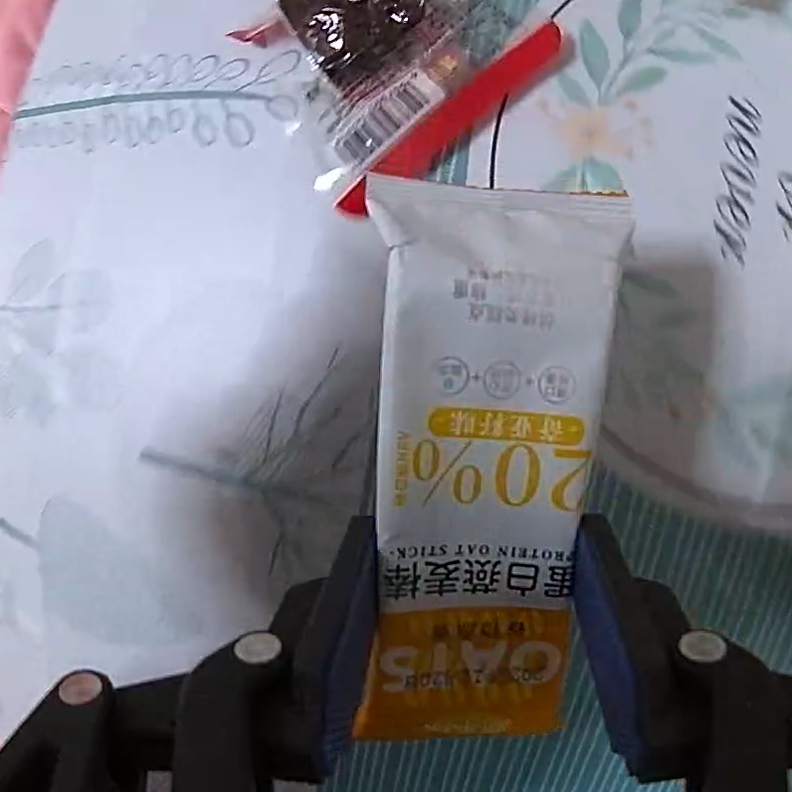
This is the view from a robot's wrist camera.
> What's the grasp width for the oat stick?
In reality, the oat stick is 0.038 m wide.
